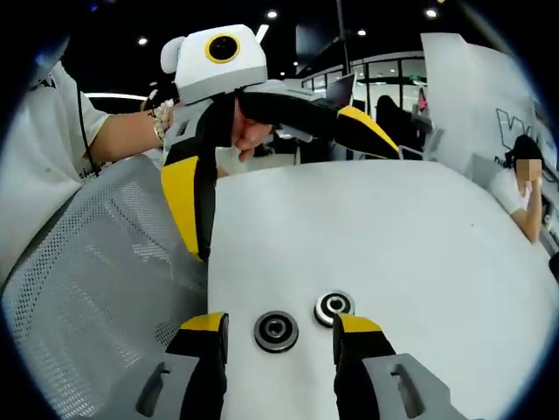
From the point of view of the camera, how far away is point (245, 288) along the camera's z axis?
21.6 cm

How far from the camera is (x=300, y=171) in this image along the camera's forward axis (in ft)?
1.835

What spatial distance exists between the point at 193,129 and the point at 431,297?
305 millimetres

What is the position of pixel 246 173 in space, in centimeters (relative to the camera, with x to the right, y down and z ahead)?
(-11.2, -15.8, 57.0)

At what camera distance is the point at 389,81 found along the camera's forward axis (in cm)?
222.4

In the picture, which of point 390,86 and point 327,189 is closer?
point 327,189

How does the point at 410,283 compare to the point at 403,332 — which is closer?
the point at 403,332

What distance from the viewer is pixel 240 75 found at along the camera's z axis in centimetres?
10.9

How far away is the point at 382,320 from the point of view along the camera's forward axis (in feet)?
0.535

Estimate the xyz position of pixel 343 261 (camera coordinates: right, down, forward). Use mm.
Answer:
(86, 53, 245)

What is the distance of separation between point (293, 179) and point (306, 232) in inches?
9.35

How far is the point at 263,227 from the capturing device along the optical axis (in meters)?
0.321

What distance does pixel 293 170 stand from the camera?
0.569 m

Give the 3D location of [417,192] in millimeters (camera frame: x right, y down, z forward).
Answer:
(389, -87, 422)

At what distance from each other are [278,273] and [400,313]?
164mm

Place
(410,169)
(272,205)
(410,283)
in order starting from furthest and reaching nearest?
(410,169), (272,205), (410,283)

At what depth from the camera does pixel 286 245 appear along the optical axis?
27.8cm

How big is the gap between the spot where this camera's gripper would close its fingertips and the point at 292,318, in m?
0.047

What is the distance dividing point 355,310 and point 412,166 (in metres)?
0.758

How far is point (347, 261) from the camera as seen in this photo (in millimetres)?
244

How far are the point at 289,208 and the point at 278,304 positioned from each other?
0.211 meters

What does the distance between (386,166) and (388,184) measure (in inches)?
7.68

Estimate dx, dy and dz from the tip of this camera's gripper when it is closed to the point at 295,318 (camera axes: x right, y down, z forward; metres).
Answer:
(0.011, 0.040, 0.054)

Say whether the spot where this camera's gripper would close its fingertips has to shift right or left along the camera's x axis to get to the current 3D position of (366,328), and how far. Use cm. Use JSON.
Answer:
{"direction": "right", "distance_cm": 4.1}

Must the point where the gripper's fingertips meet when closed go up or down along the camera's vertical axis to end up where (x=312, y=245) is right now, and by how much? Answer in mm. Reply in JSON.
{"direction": "up", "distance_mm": 28}

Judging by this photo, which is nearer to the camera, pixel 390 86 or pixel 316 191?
pixel 316 191

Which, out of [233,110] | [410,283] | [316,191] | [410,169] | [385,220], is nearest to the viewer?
[233,110]
